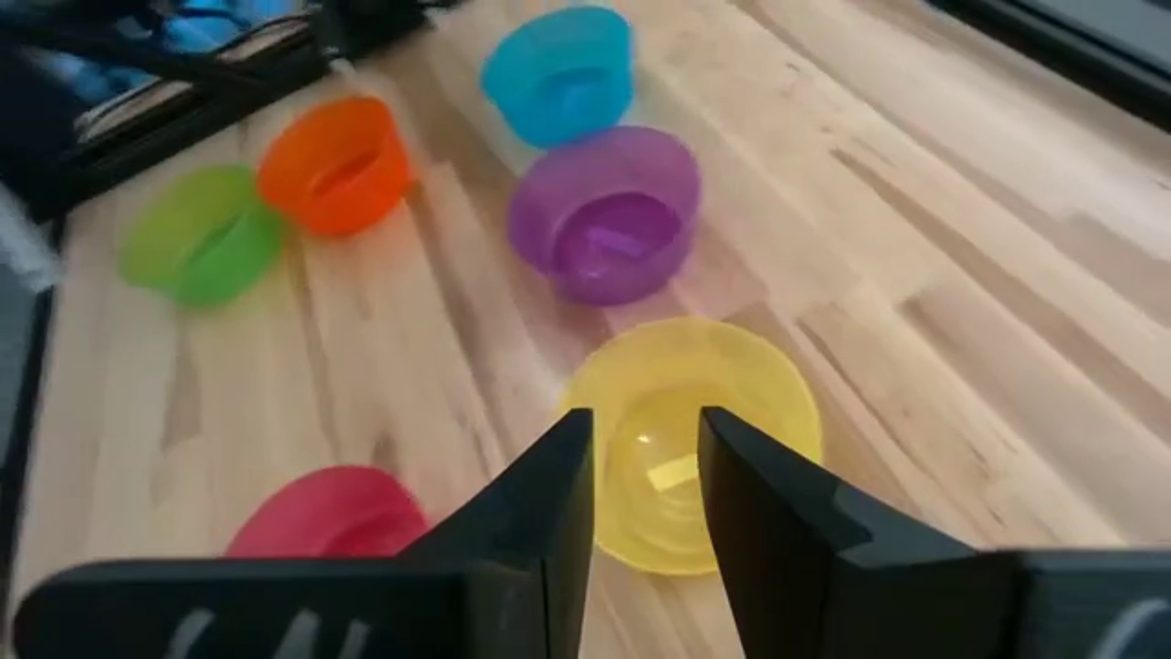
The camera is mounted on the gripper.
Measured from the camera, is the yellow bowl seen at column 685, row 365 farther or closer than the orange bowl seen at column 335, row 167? closer
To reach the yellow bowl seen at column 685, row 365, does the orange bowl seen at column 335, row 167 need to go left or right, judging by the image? right
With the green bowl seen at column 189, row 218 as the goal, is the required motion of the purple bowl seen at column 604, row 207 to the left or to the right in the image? left
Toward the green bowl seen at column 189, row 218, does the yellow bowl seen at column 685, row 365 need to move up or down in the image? up
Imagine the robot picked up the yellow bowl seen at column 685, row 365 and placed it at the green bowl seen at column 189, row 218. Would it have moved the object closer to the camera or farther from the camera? farther
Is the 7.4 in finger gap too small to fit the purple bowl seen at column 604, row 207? No
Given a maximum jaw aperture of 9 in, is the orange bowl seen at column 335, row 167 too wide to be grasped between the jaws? No
